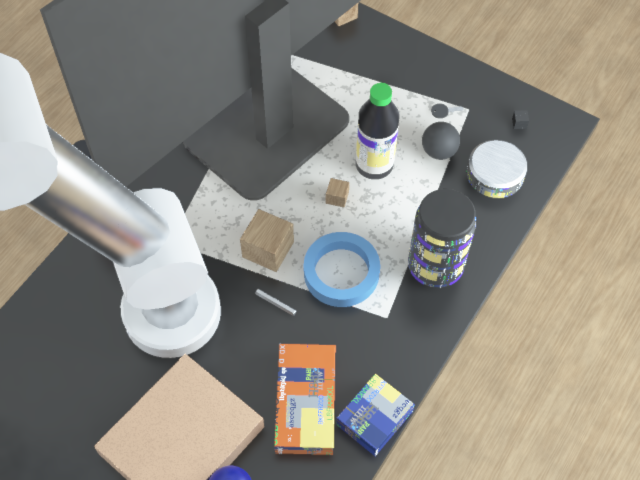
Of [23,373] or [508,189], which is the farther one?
[508,189]

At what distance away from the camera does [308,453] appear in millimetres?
1263

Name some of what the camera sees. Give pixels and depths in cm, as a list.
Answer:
- monitor [191, 75]: 125.8 cm
- ball [440, 140]: 144.5 cm

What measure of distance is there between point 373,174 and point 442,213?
0.690 feet

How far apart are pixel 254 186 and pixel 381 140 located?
0.669 feet

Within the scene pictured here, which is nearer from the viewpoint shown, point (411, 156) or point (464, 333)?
point (464, 333)

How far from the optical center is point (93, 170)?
1.017m

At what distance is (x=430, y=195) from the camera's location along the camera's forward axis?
1.290 m

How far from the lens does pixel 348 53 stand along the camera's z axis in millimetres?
1593

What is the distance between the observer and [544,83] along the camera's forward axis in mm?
2542

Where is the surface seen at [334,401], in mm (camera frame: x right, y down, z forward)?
(19, 212, 1301)

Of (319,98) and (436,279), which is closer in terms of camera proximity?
(436,279)

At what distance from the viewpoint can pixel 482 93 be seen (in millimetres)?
1554

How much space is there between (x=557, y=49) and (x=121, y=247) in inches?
70.67

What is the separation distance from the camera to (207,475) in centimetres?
121.7

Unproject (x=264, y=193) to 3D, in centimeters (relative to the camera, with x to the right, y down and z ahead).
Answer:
(-8.1, -6.8, 144.9)

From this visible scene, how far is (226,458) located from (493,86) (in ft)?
2.379

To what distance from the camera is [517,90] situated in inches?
61.30
